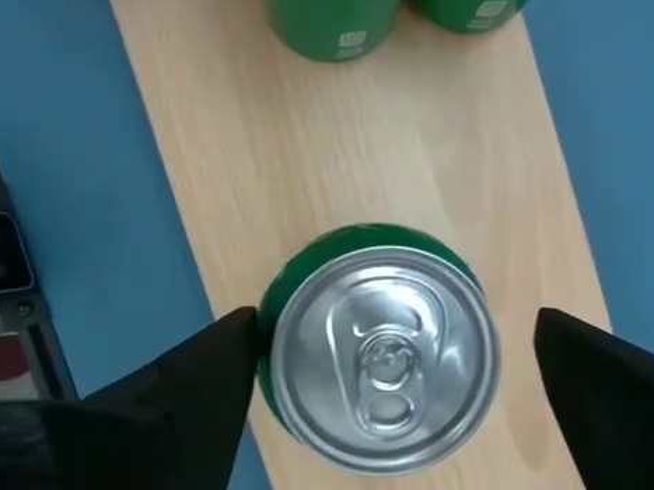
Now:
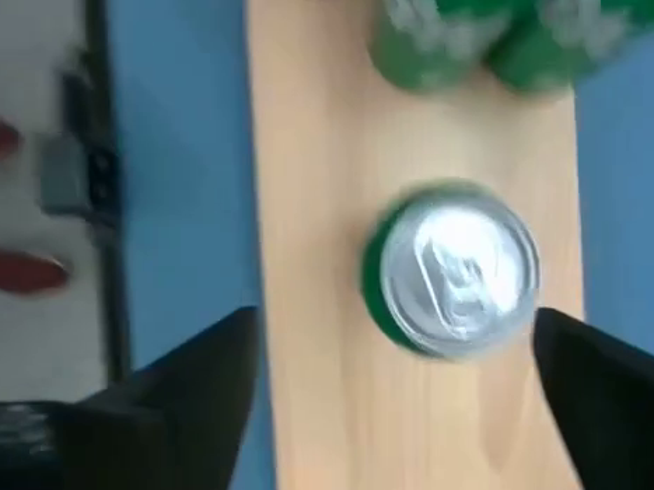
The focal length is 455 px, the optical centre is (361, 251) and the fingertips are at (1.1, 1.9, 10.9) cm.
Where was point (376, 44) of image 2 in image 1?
[277, 15]
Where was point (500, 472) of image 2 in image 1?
[542, 472]
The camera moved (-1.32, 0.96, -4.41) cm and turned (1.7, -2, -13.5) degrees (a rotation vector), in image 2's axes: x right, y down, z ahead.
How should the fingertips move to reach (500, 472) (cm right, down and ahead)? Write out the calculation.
Match in image 1: (542, 472)
Lens distortion: small
With the camera's turn undone = (542, 472) rotated by (-1.7, 2, 13.5) degrees = (503, 531)
Shift in y = 531 - 472 = 59 px
Pixels from centre = 531 - 251 = 280 px
Depth = (focal length * move down - pixels from centre * move ahead) / shift = (455 * 0.96 - 280 * (-4.41)) / 59 = (436.8 - (-1234.8)) / 59 = 1671.6 / 59 = 28.3 cm
Right of the camera ≈ 8.7 cm
Down from the camera ≈ 13.9 cm
From the fingertips = (right, down, depth) - fingertips = (8.7, 13.9, 28.3) - (1.1, 1.9, 10.9) = (7.6, 12.0, 17.4) cm
Would closing now pinch that exact spot? no
